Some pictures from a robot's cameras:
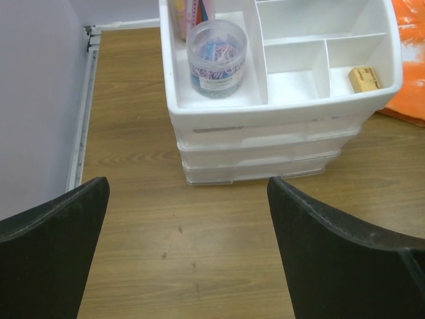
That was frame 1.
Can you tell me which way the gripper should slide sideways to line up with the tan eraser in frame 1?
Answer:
right
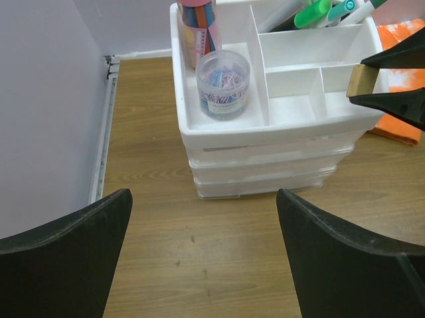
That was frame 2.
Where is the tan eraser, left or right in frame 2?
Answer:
right
